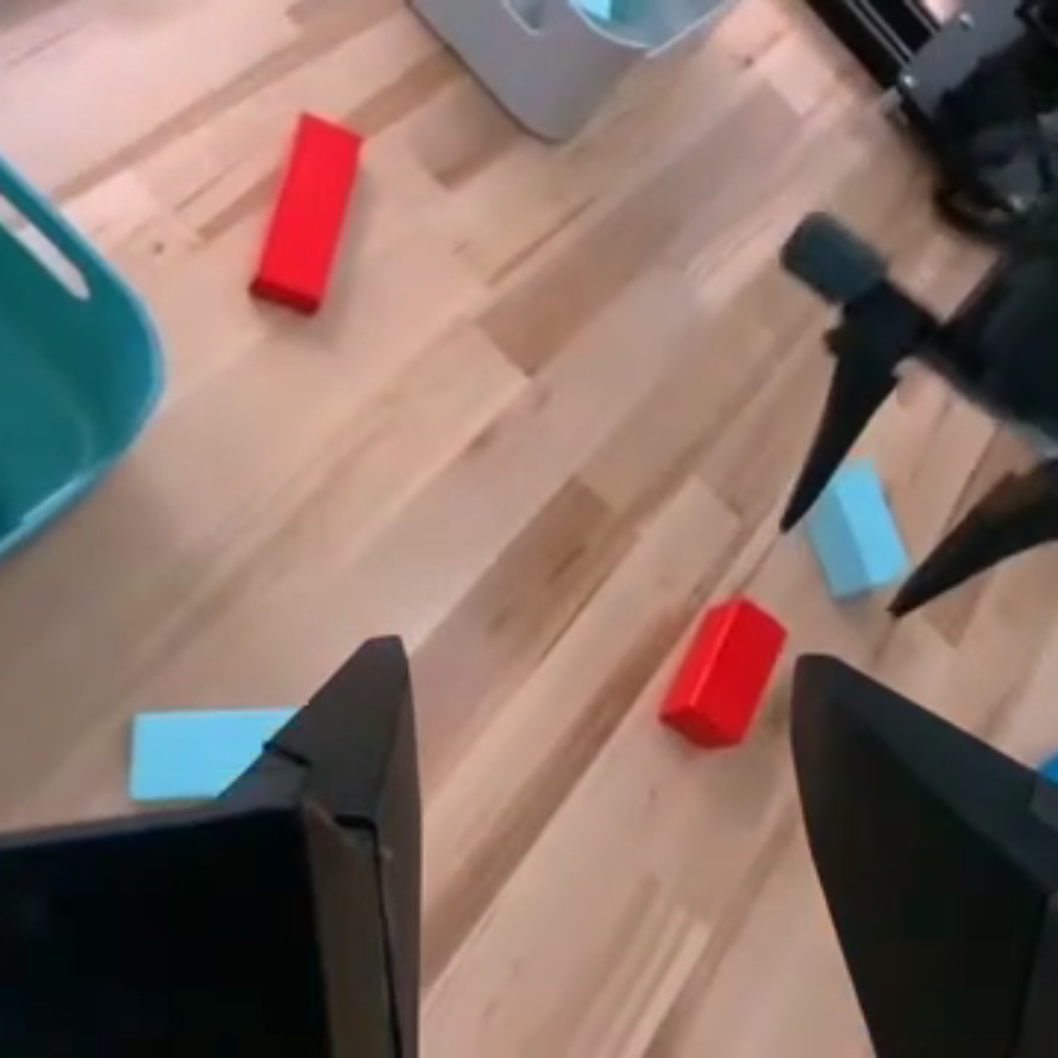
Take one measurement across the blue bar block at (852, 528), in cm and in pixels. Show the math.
Physical size ≈ 4.3 cm
Edges: (811, 544), (891, 515)
Size in pixels = √((891 − 811)² + (544 − 515)²) = 85 px
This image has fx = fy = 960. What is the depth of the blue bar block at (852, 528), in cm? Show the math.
Depth = focal length × physical size / size in pixels = 960 × 4.3 / 85 = 48.6 cm
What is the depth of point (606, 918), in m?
0.392
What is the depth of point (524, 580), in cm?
42.0
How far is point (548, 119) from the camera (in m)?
0.483
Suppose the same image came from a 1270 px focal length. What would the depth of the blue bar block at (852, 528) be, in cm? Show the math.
Depth = focal length × physical size / size in pixels = 1270 × 4.3 / 85 = 64.2 cm
